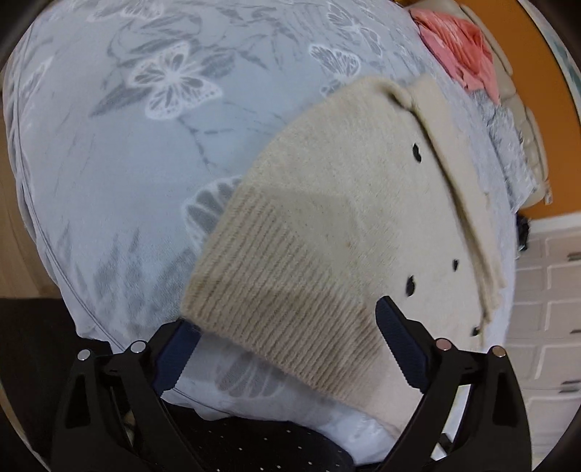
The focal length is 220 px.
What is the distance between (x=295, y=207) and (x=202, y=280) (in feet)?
0.205

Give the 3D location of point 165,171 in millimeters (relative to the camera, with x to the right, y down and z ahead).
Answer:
(-66, -34, 101)

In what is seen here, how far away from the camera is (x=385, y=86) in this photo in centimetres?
18.2

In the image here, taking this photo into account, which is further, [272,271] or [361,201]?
[361,201]

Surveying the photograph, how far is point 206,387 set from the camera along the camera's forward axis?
0.338ft

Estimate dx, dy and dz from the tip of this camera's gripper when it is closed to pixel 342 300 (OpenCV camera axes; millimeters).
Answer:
(33, 5, 0)

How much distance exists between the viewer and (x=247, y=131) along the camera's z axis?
0.125m

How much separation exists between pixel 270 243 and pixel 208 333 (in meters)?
0.059

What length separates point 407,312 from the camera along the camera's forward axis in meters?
0.167

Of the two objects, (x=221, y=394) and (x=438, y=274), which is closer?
(x=221, y=394)

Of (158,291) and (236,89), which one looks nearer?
(158,291)

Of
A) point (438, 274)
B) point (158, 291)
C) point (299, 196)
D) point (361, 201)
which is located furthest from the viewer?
point (438, 274)

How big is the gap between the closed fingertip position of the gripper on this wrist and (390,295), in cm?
8.3

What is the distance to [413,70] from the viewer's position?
0.296 m

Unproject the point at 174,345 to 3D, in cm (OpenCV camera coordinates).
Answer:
(-4.8, 4.5, 7.5)

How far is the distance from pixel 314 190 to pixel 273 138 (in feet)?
0.128

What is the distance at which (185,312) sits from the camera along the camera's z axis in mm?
89

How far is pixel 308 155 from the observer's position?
0.426 ft

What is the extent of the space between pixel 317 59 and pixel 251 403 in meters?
0.285

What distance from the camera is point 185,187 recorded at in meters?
0.106

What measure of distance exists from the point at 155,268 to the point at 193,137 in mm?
75

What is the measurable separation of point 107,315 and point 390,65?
0.430m

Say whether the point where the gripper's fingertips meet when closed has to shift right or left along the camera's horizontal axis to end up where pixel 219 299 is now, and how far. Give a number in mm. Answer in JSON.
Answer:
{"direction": "left", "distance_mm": 33}

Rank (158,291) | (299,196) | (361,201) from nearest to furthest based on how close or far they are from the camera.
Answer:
(158,291) < (299,196) < (361,201)

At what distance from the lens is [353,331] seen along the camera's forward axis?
132 mm

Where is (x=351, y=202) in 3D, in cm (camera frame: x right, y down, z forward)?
(4.1, -2.2, 14.3)

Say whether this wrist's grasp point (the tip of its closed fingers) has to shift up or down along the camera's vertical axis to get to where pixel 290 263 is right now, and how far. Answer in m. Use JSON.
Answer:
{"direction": "up", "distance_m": 0.020}
